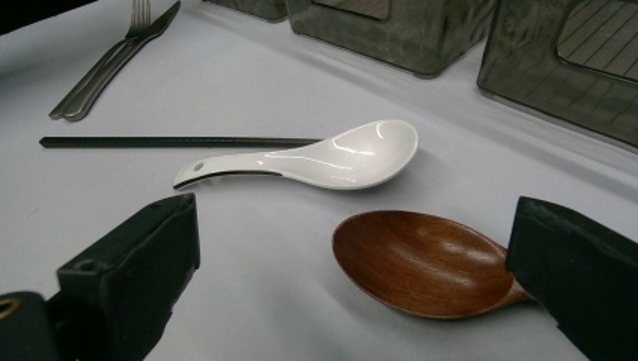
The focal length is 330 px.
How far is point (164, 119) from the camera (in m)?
0.234
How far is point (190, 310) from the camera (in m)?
0.135
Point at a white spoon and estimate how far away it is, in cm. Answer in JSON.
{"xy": [352, 161], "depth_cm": 16.2}
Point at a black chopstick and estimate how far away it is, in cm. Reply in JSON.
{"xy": [51, 142], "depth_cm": 23.3}
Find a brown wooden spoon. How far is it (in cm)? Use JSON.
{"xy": [423, 263], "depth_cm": 12.2}
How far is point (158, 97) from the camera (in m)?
0.258
